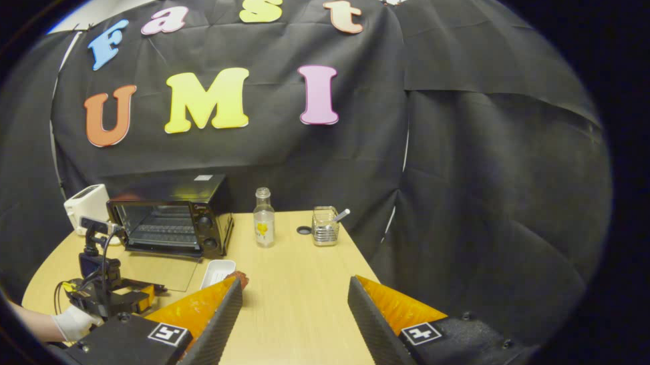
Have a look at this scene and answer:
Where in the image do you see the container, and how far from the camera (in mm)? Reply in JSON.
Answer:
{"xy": [216, 272], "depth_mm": 402}

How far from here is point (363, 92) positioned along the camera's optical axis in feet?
2.857

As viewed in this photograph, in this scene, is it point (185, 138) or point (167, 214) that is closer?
point (167, 214)

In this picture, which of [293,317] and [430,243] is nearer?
[293,317]

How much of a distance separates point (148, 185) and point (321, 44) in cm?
93.1

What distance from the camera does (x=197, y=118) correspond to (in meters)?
0.724

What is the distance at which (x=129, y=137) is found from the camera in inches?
24.90

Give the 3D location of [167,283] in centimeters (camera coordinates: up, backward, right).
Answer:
(-26.9, -34.7, -36.3)

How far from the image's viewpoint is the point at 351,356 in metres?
0.248

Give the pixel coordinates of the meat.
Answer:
(242, 277)

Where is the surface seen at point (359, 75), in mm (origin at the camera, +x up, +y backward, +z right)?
(541, -844, 174)

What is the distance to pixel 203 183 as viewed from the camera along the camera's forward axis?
0.550 m

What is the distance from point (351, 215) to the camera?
102.6cm

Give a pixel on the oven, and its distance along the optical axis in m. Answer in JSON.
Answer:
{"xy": [170, 217], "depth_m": 0.545}

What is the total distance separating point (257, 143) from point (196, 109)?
1.031 ft

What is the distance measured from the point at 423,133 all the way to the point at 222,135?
862mm

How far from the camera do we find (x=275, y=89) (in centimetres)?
77.7

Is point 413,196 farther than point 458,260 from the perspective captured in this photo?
Yes

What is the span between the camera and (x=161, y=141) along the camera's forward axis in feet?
2.281

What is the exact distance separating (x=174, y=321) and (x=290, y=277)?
0.442 m
